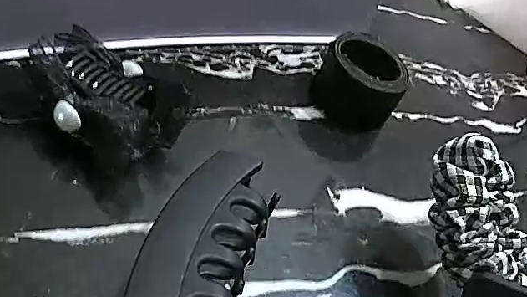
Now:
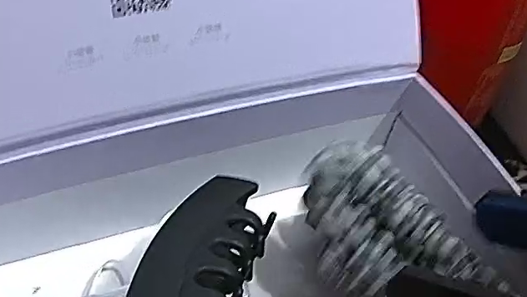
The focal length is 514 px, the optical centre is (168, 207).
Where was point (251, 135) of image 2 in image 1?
out of view
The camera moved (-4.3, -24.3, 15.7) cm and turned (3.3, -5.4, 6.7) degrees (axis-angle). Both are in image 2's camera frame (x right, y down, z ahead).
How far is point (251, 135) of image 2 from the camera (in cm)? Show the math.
Match in image 1: out of view, so can't triangulate
Depth ≈ 18.6 cm
